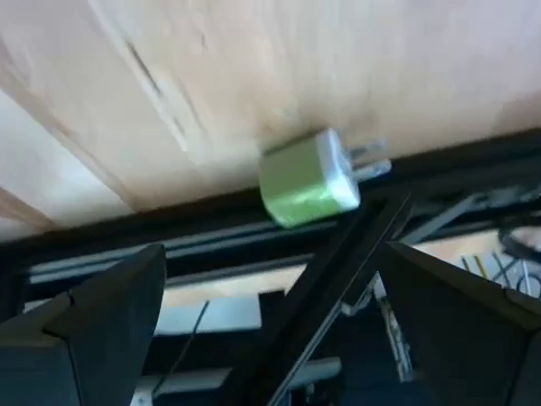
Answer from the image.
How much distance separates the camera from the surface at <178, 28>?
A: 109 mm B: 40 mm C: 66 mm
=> A
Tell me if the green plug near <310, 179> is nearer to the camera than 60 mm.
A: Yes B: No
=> B
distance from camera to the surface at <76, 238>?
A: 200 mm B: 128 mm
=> A
